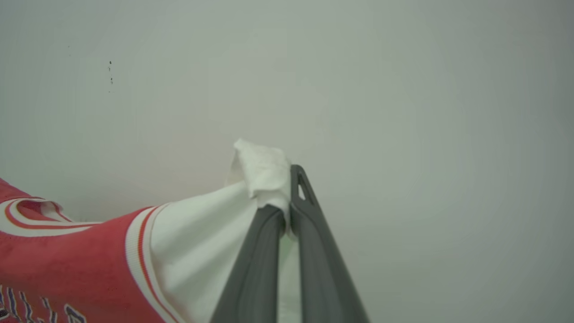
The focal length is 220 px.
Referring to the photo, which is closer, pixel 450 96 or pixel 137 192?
pixel 450 96

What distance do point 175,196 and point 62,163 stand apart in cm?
22.1

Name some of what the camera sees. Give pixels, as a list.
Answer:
- garment (80, 265)

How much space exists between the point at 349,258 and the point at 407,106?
22.6 cm

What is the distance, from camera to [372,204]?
30.2cm

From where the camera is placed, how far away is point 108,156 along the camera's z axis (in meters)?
0.35

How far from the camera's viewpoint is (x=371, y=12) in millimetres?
275

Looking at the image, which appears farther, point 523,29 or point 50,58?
point 50,58

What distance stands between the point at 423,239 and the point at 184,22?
45.5 cm

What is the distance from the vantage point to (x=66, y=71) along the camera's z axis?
1.104 ft

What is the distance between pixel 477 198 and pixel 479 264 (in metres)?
0.09

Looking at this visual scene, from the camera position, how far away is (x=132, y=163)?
0.34 meters

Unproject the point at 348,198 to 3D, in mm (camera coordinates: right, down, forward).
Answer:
(88, 54, 305)

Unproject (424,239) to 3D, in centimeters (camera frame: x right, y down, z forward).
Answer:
(19.2, 11.1, 29.6)

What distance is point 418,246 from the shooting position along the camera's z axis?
11.75 inches

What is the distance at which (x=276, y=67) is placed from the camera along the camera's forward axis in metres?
0.30

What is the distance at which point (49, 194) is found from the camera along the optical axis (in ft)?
1.21

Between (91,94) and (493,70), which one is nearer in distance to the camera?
(493,70)
